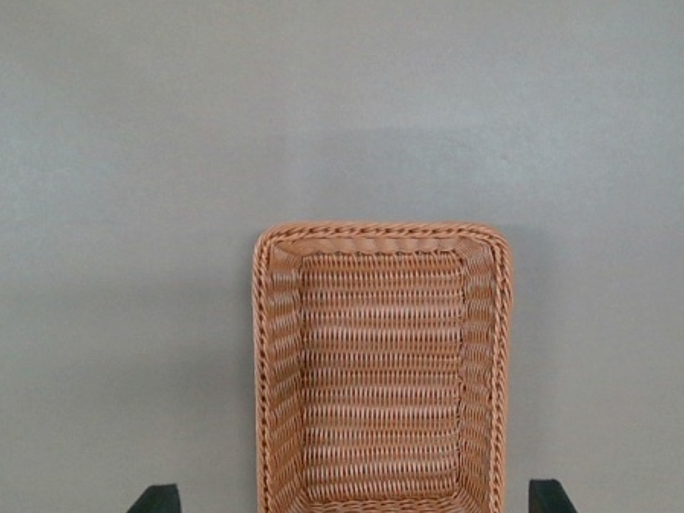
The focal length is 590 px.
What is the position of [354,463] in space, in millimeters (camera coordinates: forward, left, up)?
(628, -13, -223)

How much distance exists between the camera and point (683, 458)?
59.8cm

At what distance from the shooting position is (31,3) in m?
0.62

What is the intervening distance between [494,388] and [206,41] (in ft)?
1.46

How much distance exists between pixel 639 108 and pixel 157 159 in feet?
1.61

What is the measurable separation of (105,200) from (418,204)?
32.1 centimetres

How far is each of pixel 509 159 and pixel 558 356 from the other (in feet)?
0.70

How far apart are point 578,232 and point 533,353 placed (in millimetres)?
136

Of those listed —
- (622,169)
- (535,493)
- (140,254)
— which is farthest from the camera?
(140,254)

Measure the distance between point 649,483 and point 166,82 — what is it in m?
0.66

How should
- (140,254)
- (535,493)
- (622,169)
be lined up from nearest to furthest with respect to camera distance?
(535,493), (622,169), (140,254)

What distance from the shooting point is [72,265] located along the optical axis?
0.64 m

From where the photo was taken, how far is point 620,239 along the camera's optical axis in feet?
1.93

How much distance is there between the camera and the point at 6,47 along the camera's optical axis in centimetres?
62.5

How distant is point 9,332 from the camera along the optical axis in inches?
25.75

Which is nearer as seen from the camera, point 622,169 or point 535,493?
point 535,493

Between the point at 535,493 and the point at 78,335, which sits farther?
the point at 78,335

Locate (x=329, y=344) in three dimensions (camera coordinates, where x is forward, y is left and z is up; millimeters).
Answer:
(618, 12, -93)

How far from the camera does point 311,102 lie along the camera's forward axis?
0.60 meters

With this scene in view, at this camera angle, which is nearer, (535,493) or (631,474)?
(535,493)

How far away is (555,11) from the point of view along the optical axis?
0.57m

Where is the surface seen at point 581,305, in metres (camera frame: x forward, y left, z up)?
(0.597, -0.251, -0.051)

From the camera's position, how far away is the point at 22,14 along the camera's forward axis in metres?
0.62
